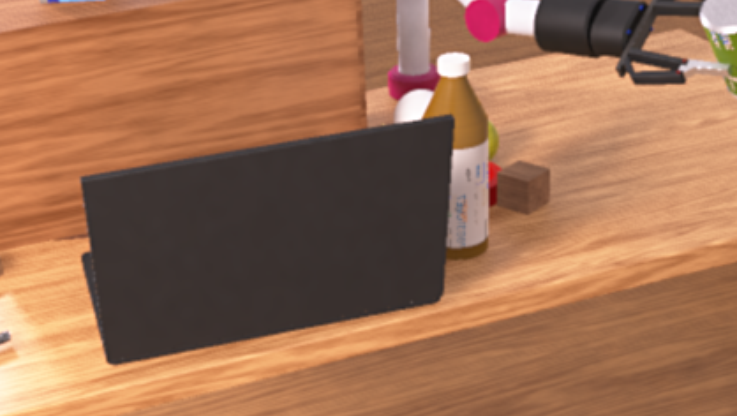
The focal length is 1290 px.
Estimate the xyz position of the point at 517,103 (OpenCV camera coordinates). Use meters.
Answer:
(0.193, -0.137, 1.707)

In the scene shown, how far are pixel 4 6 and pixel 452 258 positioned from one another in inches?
21.85

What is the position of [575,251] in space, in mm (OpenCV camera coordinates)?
(209, 44, 1336)

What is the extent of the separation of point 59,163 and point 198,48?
19.6cm

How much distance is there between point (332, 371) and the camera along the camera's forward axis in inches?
103.18

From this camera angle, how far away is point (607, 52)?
1457 millimetres

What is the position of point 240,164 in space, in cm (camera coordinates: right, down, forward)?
(-10.8, -3.7, 108.5)

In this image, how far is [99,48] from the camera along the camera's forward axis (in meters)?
1.341

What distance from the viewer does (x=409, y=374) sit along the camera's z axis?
2600 millimetres

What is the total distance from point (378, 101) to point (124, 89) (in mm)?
460

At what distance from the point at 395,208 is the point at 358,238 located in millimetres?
43

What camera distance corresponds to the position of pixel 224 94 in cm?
141.8

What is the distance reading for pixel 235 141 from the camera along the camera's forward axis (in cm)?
144.6

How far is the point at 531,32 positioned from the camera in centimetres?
152.4

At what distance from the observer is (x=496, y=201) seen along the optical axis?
144.0cm

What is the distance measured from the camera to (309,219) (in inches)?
44.94
